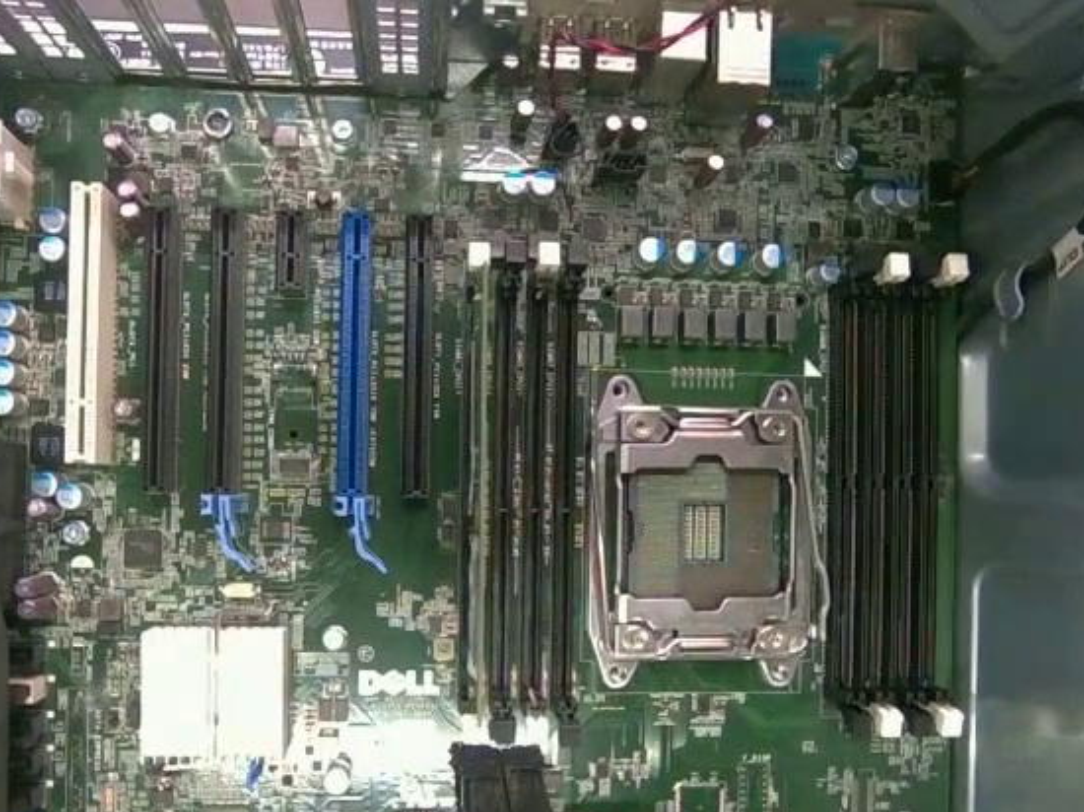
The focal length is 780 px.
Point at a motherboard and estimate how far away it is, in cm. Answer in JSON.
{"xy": [405, 428], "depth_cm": 25.1}
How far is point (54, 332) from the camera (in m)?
0.25
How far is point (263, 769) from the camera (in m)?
0.25
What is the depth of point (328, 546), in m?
0.25
